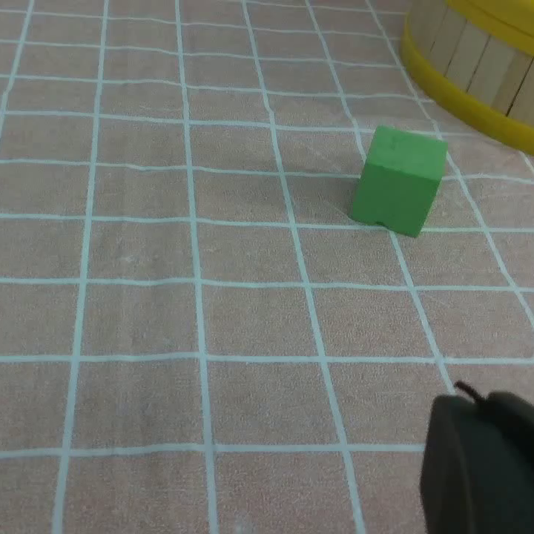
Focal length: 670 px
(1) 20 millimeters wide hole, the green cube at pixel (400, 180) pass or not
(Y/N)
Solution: N
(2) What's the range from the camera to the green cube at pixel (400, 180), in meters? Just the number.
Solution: 0.303
